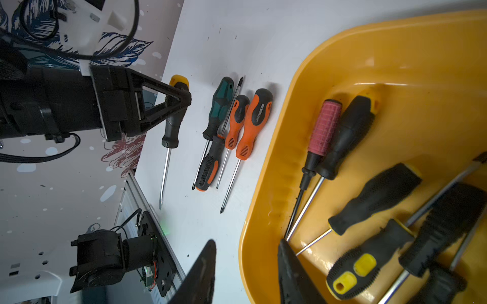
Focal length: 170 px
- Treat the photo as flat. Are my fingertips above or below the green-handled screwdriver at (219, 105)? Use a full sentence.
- In the photo, the fingertips are below the green-handled screwdriver at (219, 105).
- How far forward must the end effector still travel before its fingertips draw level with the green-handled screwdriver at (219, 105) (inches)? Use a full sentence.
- Along the gripper's pointing direction, the green-handled screwdriver at (219, 105) lies ahead of the fingertips by 9 in.
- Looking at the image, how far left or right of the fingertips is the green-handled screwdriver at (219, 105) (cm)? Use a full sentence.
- To line the gripper up with the green-handled screwdriver at (219, 105), it needs to move 4 cm to the left.
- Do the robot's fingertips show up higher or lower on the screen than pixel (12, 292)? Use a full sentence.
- In the image, the robot's fingertips appear higher than pixel (12, 292).
